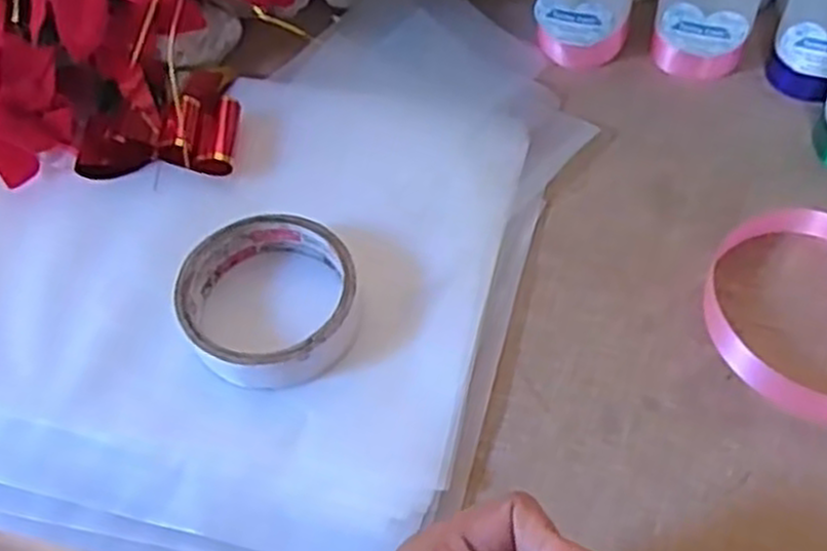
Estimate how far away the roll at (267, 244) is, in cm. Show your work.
Edges: (172, 302), (358, 302)
True size ~ 9.1 cm
Apparent size = 358 - 172 = 186 px
Focal length ~ 800 px
Distance from the camera = focal length * true size / apparent size = 800 * 9.1 / 186 = 39.1 cm
